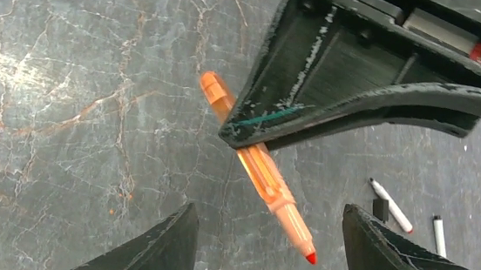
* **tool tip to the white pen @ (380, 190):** 27 cm
